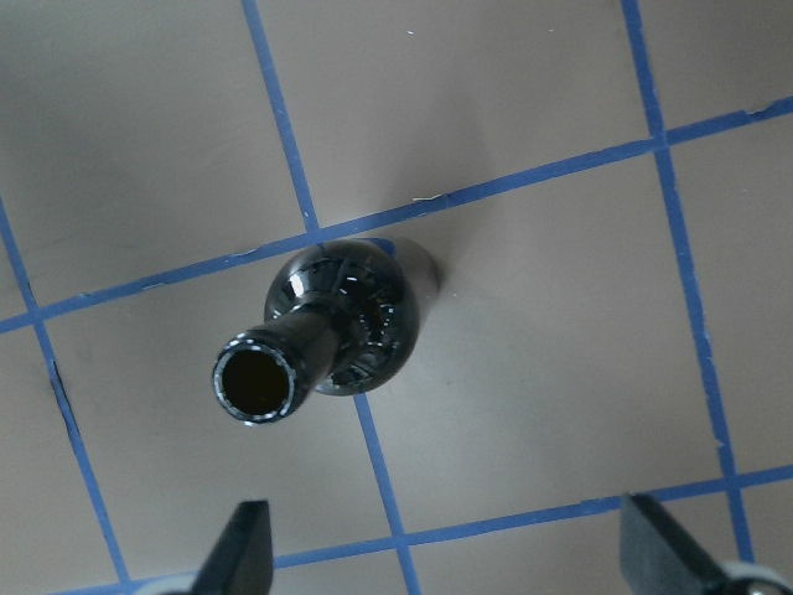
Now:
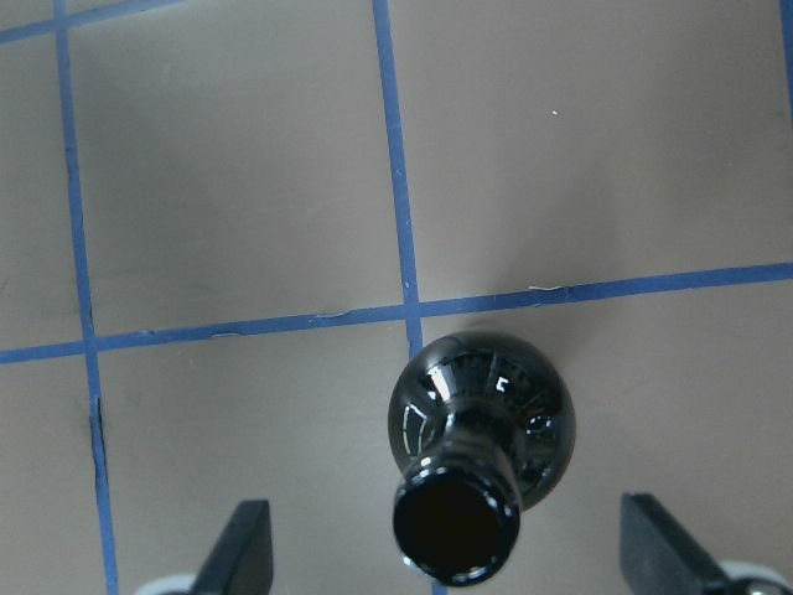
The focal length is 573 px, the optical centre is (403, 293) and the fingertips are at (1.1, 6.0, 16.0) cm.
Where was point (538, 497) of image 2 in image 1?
[394, 366]
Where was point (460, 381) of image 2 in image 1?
[313, 282]
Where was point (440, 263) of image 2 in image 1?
[332, 189]
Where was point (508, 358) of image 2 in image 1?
[358, 263]
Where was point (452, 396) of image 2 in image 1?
[303, 294]
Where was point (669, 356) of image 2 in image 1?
[543, 241]
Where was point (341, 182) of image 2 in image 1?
[229, 129]
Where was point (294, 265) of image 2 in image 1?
[202, 213]
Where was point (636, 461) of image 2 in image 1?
[529, 337]
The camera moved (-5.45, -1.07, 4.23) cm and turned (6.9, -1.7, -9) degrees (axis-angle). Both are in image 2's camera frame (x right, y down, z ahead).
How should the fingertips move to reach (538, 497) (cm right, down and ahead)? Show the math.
In image 1: (394, 366)
Lens distortion: small
Without the rotation = (394, 366) rotated by (-6.9, 1.7, 9) degrees = (394, 436)
Disparity in x = 394 - 538 = -144 px
Pixels from centre = 394 - 403 = -9 px
Depth = (focal length * move right - pixels from centre * move ahead) / disparity = (573 * (-5.45) - (-9) * 4.23) / (-144) = (-3122.85 - (-38.07)) / (-144) = -3084.78 / (-144) = 21.4 cm
Right of the camera = (x - centre x) * depth / focal length = (538 - 403) * 21.4 / 573 = 5.0 cm
Down from the camera = (y - centre y) * depth / focal length = (497 - 293) * 21.4 / 573 = 7.6 cm
From the fingertips = (right, down, depth) - fingertips = (5.0, 7.6, 21.4) - (1.1, 6.0, 16.0) = (3.9, 1.6, 5.4) cm
Would the fingertips close on that exact spot? no
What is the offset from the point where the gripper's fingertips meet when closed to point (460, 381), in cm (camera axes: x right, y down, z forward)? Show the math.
In image 1: (313, 282)
Lens distortion: small
Without the rotation = (313, 282) rotated by (-6.9, 1.7, 9) degrees = (327, 338)
Disparity in x = 327 - 460 = -133 px
Pixels from centre = 327 - 403 = -76 px
Depth = (focal length * move right - pixels from centre * move ahead) / disparity = (573 * (-5.45) - (-76) * 4.23) / (-133) = (-3122.85 - (-321.48)) / (-133) = -2801.37 / (-133) = 21.1 cm
Right of the camera = (x - centre x) * depth / focal length = (460 - 403) * 21.1 / 573 = 2.1 cm
Down from the camera = (y - centre y) * depth / focal length = (381 - 293) * 21.1 / 573 = 3.2 cm
From the fingertips = (right, down, depth) - fingertips = (2.1, 3.2, 21.1) - (1.1, 6.0, 16.0) = (1.0, -2.8, 5.1) cm
Would the fingertips close on that exact spot? no
